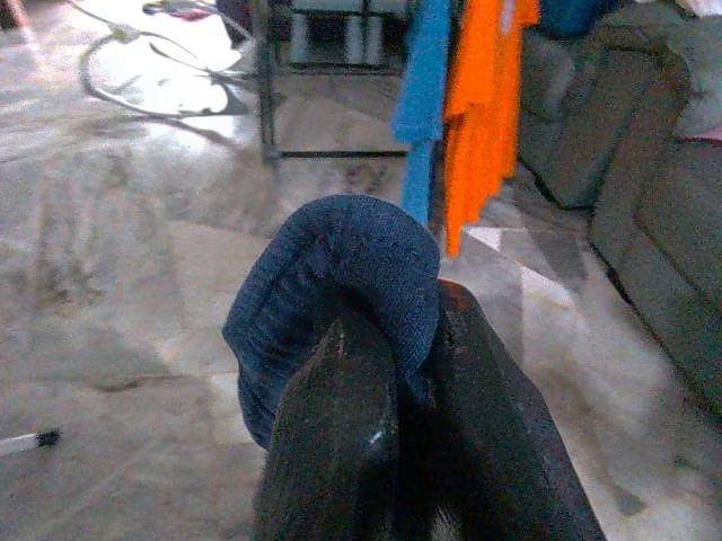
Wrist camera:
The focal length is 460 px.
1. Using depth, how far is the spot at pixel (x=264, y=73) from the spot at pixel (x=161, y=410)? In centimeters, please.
95.5 cm
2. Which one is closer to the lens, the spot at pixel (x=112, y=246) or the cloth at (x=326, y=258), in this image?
The cloth at (x=326, y=258)
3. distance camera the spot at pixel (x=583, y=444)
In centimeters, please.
84.8 cm
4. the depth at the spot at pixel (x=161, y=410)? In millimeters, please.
837 mm
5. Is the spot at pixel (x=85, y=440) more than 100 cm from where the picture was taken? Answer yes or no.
No
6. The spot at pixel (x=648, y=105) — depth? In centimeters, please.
94.9 cm
